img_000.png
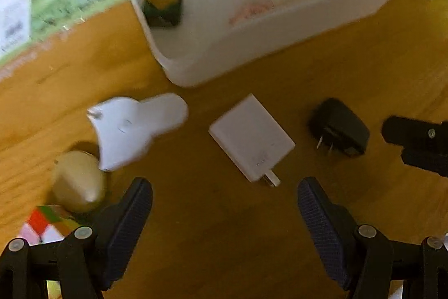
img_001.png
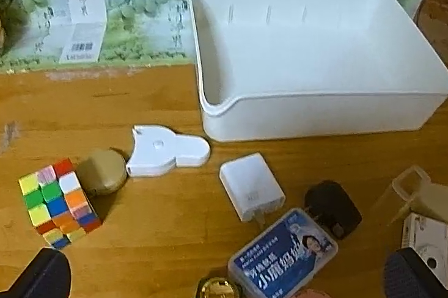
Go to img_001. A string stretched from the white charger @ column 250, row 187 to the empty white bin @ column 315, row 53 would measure 26.7 cm.
